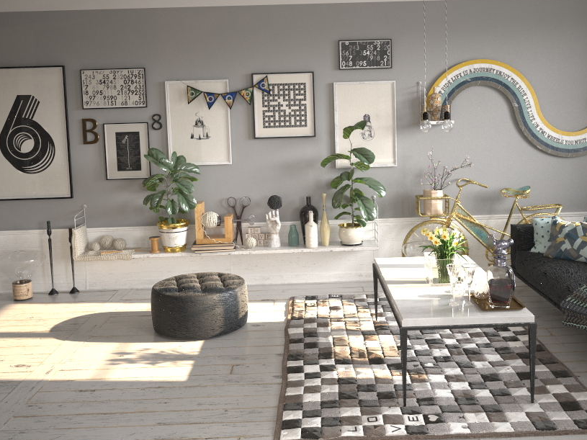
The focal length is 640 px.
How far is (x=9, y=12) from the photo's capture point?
5828 mm

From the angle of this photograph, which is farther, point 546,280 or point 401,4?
point 401,4

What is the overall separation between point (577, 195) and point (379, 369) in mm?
3171

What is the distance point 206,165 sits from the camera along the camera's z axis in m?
6.02

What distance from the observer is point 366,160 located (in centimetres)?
561

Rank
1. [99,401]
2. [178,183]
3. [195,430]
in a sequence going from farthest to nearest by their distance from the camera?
[178,183] → [99,401] → [195,430]

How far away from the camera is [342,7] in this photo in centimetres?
576

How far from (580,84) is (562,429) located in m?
3.75

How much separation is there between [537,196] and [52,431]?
4586 millimetres

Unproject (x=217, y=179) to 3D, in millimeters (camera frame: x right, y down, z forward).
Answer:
(-720, -384, 6047)

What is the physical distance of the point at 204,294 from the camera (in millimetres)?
4685

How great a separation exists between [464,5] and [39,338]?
458 centimetres

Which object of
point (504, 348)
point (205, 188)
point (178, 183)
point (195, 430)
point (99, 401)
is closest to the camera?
point (195, 430)

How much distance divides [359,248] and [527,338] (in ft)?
5.99

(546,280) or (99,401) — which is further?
(546,280)

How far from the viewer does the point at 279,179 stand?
603cm

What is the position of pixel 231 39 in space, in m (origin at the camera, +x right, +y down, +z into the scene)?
(-0.58, -1.67, 5.82)

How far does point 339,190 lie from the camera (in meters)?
5.79

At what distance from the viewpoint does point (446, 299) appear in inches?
147

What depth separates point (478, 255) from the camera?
20.1ft

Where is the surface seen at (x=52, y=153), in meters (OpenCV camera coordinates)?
(-2.24, -0.63, 6.01)

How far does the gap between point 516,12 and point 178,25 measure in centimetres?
315

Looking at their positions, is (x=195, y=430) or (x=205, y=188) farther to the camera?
(x=205, y=188)
